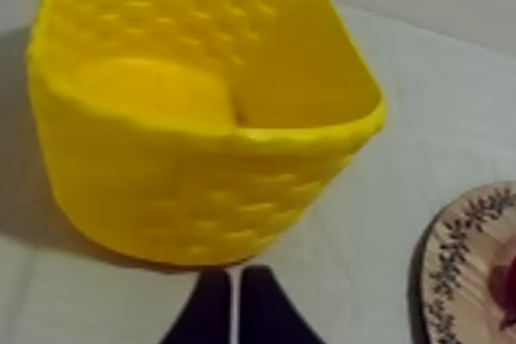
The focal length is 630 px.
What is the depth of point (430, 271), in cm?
38.9
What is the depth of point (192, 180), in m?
0.295
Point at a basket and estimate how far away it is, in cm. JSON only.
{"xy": [206, 99], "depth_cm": 48.6}
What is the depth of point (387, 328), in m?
0.358
